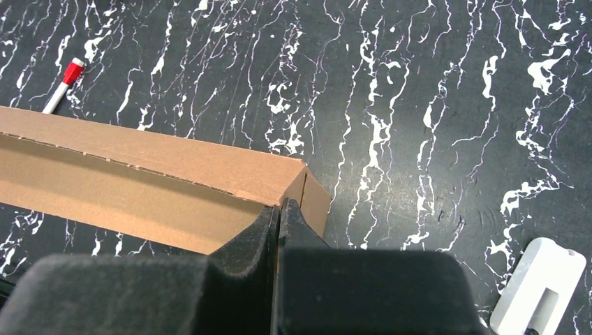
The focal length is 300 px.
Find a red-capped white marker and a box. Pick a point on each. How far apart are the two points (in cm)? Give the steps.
Red-capped white marker: pixel (75, 69), depth ~ 44.4 cm
Box: pixel (171, 190), depth ~ 19.2 cm
Offset in the image plane ~ 29.8 cm
Depth offset = 44.4 - 19.2 = 25.2 cm
Distance = sqrt(offset in the image plane**2 + depth offset**2) = sqrt(29.8**2 + 25.2**2) = 39.0 cm
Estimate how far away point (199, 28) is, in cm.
42.8
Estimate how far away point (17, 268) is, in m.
0.42
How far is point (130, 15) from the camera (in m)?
0.45
